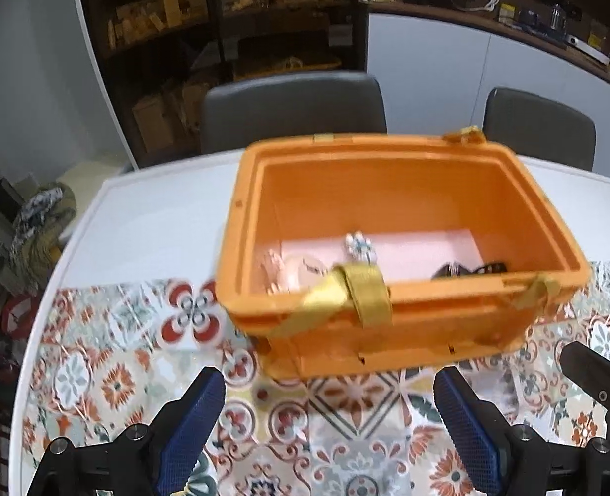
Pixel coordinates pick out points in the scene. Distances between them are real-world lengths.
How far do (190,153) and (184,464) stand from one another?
1186 millimetres

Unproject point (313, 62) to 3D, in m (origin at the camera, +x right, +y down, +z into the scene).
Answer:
(0.015, -0.651, 0.928)

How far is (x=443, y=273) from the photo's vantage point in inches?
10.89

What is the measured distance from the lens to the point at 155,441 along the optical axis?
6.7 cm

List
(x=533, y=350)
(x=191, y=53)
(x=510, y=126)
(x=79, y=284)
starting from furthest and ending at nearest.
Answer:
(x=191, y=53) → (x=510, y=126) → (x=79, y=284) → (x=533, y=350)

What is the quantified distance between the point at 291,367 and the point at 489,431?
0.756 feet

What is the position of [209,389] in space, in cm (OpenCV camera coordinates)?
(-3.6, 5.0, 9.9)

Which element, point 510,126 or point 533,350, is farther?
point 510,126

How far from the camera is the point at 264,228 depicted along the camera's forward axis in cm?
27.7

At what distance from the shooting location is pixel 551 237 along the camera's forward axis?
0.212 m

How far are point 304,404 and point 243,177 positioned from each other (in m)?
0.218

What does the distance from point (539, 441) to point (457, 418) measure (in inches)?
1.24

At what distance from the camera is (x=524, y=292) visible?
166 mm

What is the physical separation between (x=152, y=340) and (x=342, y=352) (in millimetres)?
227

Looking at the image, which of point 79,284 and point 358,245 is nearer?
point 358,245

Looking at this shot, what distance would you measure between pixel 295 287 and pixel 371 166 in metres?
0.146

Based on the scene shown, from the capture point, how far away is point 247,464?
23.0cm

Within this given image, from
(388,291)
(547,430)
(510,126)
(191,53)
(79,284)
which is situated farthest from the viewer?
(191,53)

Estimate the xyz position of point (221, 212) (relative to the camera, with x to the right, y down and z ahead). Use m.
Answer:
(-0.128, -0.056, 0.457)

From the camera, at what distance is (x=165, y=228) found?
0.451 m

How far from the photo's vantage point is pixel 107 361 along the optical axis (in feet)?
1.010

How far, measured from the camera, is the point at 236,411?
265mm

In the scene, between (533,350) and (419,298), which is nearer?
(419,298)
